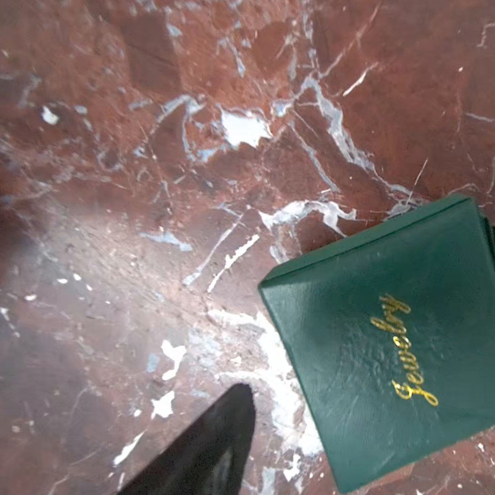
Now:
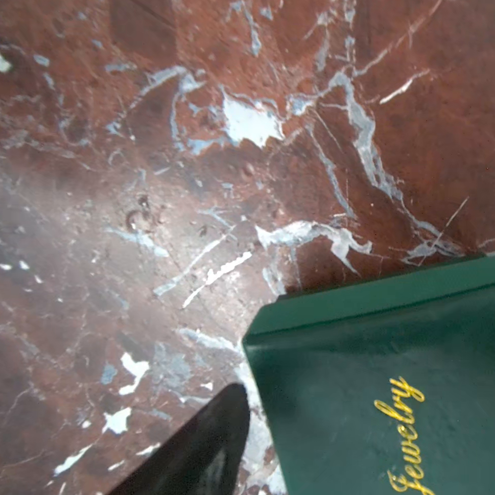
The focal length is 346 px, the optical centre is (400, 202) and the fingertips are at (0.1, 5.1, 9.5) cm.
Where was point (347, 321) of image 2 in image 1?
[338, 256]
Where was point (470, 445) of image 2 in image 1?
[457, 346]
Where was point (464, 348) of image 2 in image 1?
[435, 260]
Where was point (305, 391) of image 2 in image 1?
[314, 319]
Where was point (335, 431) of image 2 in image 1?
[343, 351]
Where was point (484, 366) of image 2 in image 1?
[454, 273]
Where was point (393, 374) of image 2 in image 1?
[381, 292]
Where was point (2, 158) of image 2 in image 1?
[56, 191]
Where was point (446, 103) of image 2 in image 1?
[395, 86]
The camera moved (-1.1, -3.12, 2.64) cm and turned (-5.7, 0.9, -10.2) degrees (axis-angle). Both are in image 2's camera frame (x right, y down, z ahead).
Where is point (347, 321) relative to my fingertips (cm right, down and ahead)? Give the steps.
Match in image 1: (338, 256)
Lens distortion: small
Corrected for the turn = (338, 256) rotated by (5.7, -0.9, 10.2) degrees = (327, 209)
Disparity in y = 209 − 321 = -112 px
Pixels from centre = 209 − 202 = 7 px
Depth = (focal length × move down − pixels from centre × move ahead) ÷ disparity = (346 × (-3.12) − 7 × 2.64) ÷ (-112) = (-1079.52 − 18.48) ÷ (-112) = -1098 ÷ (-112) = 9.8 cm
Right of the camera ≈ -1.5 cm
Down from the camera ≈ 3.1 cm
From the fingertips = (right, down, depth) − fingertips = (-1.5, 3.1, 9.8) − (0.1, 5.1, 9.5) = (-1.6, -2.0, 0.3) cm
Between the fingers? maybe
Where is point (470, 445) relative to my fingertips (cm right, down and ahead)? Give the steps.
Match in image 1: (457, 346)
Lens distortion: small
Corrected for the turn = (457, 346) rotated by (5.7, -0.9, 10.2) degrees = (427, 314)
Disparity in y = 314 − 445 = -131 px
Pixels from centre = 314 − 202 = 112 px
Depth = (focal length × move down − pixels from centre × move ahead) ÷ disparity = (346 × (-3.12) − 112 × 2.64) ÷ (-131) = (-1079.52 − 295.68) ÷ (-131) = -1375.2 ÷ (-131) = 10.5 cm
Right of the camera ≈ 2.1 cm
Down from the camera ≈ 6.9 cm
From the fingertips = (right, down, depth) − fingertips = (2.1, 6.9, 10.5) − (0.1, 5.1, 9.5) = (2.0, 1.8, 1.0) cm
Between the fingers? no
